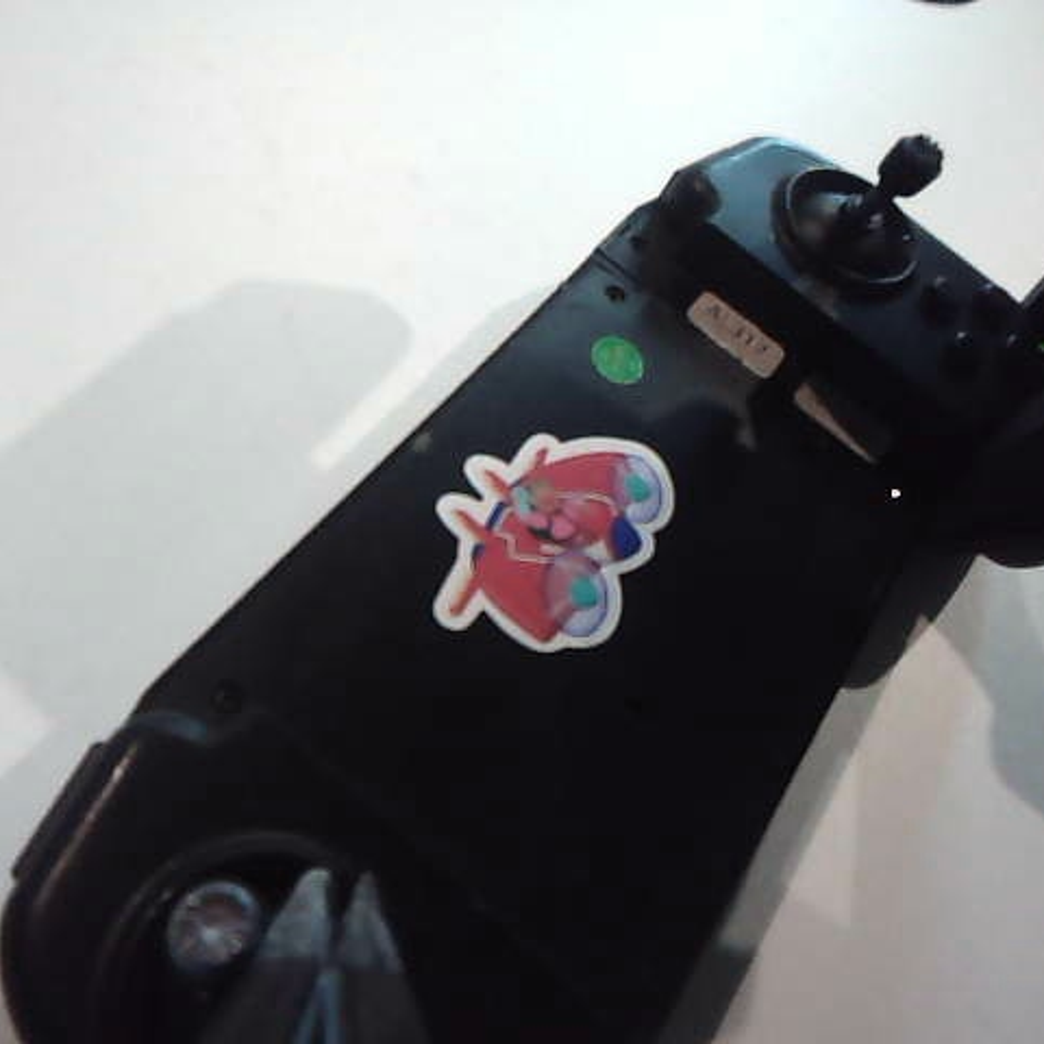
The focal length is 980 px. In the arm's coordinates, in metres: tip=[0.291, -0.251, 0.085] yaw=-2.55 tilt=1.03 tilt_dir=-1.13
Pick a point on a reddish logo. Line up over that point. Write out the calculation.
Reddish logo: pixel (568, 516)
Going straight down, the gripper lands at: (267, 971)
Error right in the picture ≈ 0.039 m
Error up in the picture ≈ 0.068 m
Picture right, in the arm's axes = (cos(yaw), sin(yaw)) = (cos(-2.55), sin(-2.55)) = (-0.830, -0.558)
Picture up, in the arm's axes = (-sin(yaw), cos(yaw)) = (0.558, -0.830)
Move = error right * picture right + error up * picture up = 0.039 * (-0.830, -0.558) + 0.068 * (0.558, -0.830) = (0.006, -0.078) m
Goal = tip + move = (0.291, -0.251) + (0.006, -0.078) = (0.297, -0.329) m
Length of the move = sqrt(0.006^2 + (-0.078)^2) = 0.078 m
Lined up before the move (within 0.02 m)? 0.078 >= 0.02, so no
